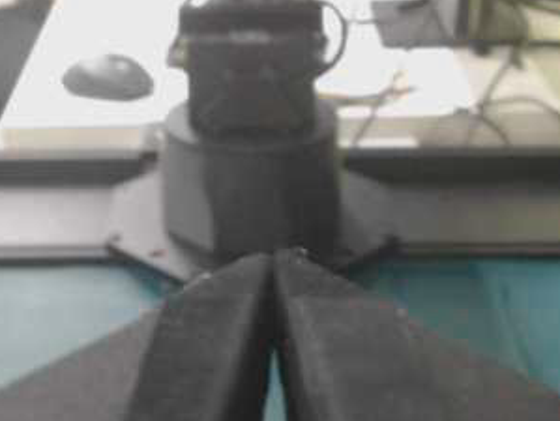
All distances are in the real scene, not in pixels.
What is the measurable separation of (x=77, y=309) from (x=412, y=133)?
48.8cm

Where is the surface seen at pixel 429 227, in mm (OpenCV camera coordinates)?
(105, 12, 856)

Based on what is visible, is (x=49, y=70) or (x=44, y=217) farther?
(x=49, y=70)

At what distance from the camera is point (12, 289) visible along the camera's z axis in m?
0.773

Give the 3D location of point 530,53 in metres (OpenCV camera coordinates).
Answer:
(0.274, -0.172, 1.346)

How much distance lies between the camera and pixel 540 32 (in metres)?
1.426

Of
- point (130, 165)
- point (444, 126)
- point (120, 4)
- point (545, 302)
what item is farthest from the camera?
point (120, 4)

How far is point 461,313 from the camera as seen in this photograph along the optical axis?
753 millimetres

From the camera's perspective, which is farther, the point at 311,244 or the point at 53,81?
the point at 53,81

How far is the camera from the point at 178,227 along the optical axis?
31.60 inches

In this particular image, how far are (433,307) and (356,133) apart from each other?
0.390 meters

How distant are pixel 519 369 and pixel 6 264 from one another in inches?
13.34

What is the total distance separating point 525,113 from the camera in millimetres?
1177

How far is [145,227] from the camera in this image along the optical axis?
815 millimetres

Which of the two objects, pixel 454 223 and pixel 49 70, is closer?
pixel 454 223

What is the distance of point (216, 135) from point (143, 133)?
35.5 cm

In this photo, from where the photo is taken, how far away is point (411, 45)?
1.326 meters

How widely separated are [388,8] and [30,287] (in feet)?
2.596

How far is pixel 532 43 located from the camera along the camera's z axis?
4.485 ft

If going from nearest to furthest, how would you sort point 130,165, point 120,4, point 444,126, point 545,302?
1. point 545,302
2. point 130,165
3. point 444,126
4. point 120,4

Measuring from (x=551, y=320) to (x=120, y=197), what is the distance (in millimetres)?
309

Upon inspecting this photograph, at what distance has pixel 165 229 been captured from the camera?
0.814 meters

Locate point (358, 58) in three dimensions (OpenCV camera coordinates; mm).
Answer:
(82, -157, 1276)
